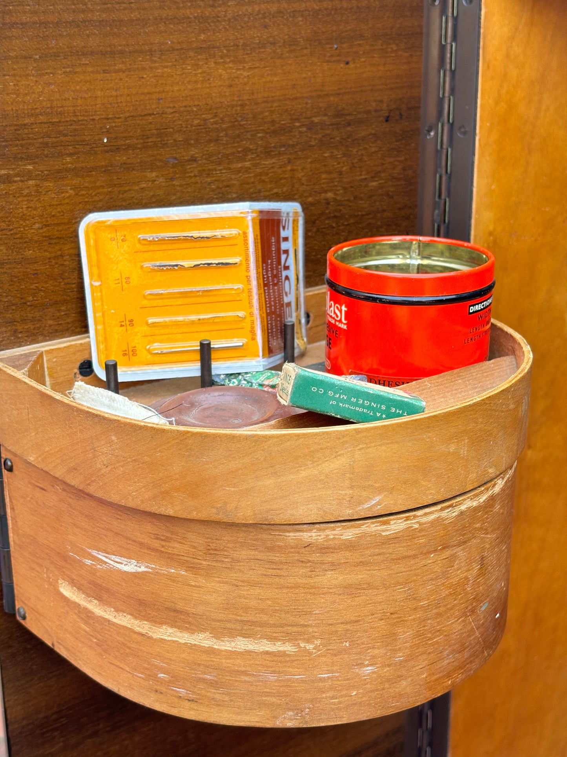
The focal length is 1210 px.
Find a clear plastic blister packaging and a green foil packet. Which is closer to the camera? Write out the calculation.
Clear plastic blister packaging: at (192, 286), depth ≈ 49.9 cm
Green foil packet: at (343, 396), depth ≈ 40.7 cm
Comparison: 40.7 < 49.9
Answer: green foil packet
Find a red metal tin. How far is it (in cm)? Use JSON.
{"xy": [407, 307], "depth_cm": 44.2}
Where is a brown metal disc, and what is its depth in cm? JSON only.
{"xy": [224, 407], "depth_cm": 45.8}
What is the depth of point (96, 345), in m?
0.494
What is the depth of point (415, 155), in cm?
56.9
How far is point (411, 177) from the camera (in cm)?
57.1
